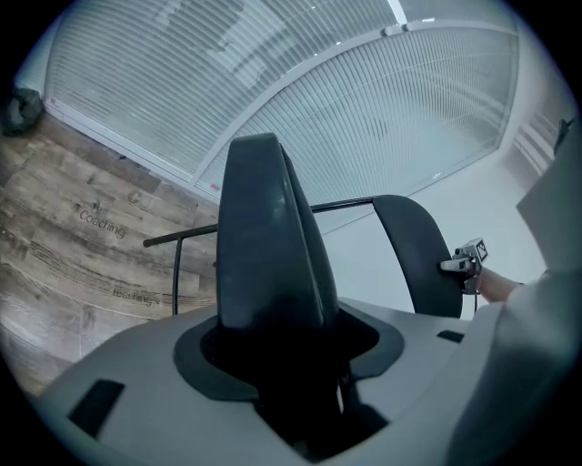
Okay, the spot at pixel (249, 124) versus the spot at pixel (277, 200): which one's closer to the camera? Answer: spot at pixel (277, 200)
is the spot at pixel (356, 191) behind the seat near (263, 237) depth-wise
Yes or no? Answer: Yes.
What's the camera's distance to the spot at pixel (171, 276)? Report lengths in inches. Just the number. Answer: 16.5
i need the depth for the spot at pixel (270, 199)
Report lengths in inches. Just the number. Answer: 3.7
